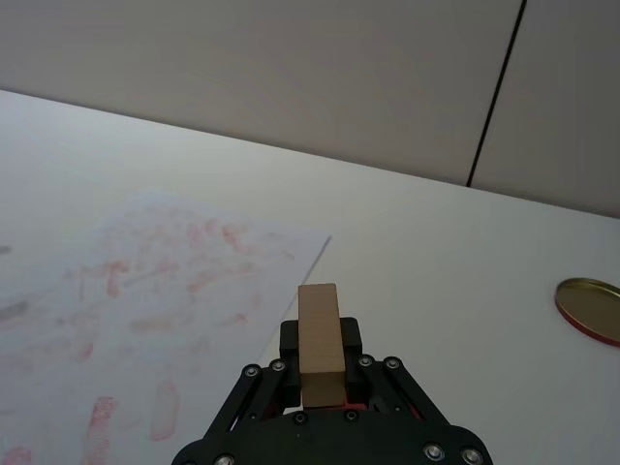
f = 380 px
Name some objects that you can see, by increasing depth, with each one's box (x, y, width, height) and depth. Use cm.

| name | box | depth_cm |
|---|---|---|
| stained white paper | [0, 195, 328, 270] | 24.4 |
| round metal lid | [555, 278, 65, 69] | 28.8 |

